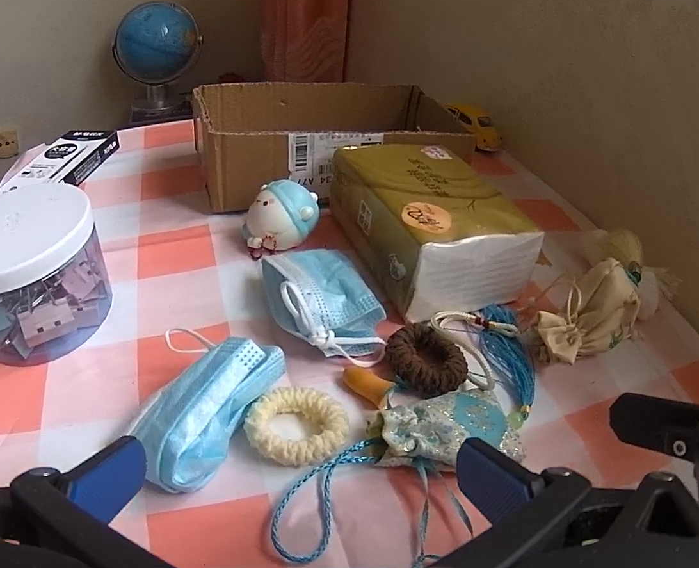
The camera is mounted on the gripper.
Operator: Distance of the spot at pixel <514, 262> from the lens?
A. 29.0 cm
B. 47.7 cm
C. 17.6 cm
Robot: A
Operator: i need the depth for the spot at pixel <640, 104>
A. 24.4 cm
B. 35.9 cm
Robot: B
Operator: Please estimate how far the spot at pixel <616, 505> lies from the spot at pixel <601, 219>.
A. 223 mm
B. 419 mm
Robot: B
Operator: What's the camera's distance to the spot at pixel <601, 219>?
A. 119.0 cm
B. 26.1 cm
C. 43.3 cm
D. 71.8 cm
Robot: C
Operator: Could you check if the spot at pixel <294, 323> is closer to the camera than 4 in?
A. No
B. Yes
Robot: A
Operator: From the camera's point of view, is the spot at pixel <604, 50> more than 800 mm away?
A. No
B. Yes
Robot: A
